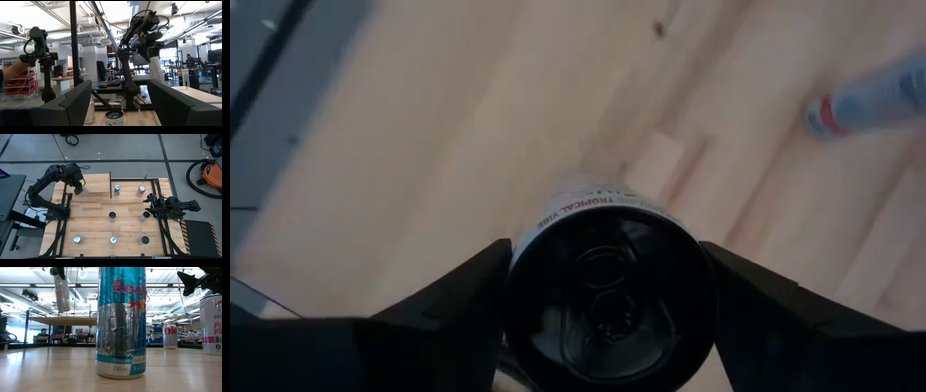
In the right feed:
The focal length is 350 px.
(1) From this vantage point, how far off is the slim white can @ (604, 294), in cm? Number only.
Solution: 9.5
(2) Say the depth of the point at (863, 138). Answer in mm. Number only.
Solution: 407
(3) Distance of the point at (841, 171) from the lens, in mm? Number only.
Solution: 407
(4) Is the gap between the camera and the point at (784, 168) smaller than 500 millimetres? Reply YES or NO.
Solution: YES.
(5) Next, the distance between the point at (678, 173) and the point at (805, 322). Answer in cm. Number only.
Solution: 36.2
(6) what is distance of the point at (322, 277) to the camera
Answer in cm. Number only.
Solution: 29.3
